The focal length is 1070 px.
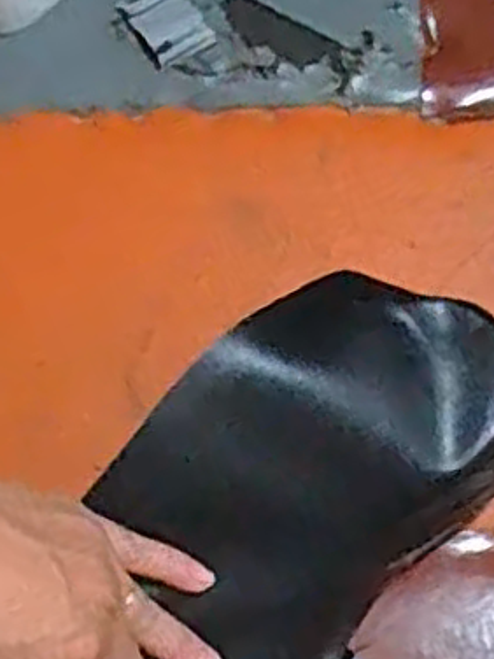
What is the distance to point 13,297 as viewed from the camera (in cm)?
65.4

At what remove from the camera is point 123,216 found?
0.661 metres

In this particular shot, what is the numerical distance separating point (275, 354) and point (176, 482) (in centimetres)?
7.1

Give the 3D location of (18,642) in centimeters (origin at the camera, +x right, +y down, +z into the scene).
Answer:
(-8.3, 11.4, 39.2)

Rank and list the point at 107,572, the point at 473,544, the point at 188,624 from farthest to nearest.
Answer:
the point at 473,544, the point at 188,624, the point at 107,572

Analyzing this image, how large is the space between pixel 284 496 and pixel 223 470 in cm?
3.1

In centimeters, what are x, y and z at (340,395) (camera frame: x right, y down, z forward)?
(4.2, 3.0, 48.1)

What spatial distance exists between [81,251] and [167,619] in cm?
26.4

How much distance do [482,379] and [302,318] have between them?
91 mm

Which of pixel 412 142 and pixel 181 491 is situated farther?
pixel 412 142

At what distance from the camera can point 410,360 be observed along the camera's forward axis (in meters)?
0.498

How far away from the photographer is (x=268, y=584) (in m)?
0.486

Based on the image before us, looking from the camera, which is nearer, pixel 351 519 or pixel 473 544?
pixel 351 519

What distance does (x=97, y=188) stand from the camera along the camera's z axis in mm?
670

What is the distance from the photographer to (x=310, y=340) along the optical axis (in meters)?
0.490

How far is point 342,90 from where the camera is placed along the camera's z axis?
67.7 cm

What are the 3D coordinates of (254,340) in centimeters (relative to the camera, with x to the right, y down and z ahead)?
(0.4, 0.5, 47.8)

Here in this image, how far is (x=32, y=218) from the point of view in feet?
2.191

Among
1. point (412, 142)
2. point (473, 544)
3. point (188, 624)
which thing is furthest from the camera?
point (412, 142)

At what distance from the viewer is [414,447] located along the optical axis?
485 mm

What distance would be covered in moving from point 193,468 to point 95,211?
0.246 m

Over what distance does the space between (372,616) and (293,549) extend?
0.108m
